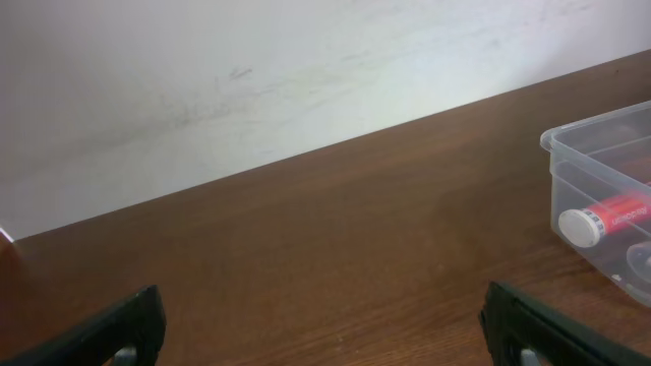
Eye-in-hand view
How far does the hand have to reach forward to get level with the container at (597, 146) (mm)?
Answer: Around 203 mm forward.
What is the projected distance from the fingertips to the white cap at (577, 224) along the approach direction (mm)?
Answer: Around 161 mm forward.
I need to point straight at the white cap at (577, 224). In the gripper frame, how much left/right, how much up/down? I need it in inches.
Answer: The alignment correction needed for the white cap at (577, 224) in the gripper's frame is 8.2 in right and 3.1 in down.
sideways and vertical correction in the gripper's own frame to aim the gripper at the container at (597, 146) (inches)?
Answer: Move the gripper 9.4 in right and 1.0 in down.
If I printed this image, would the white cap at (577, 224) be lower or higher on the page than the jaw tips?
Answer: The white cap at (577, 224) is higher in the image.
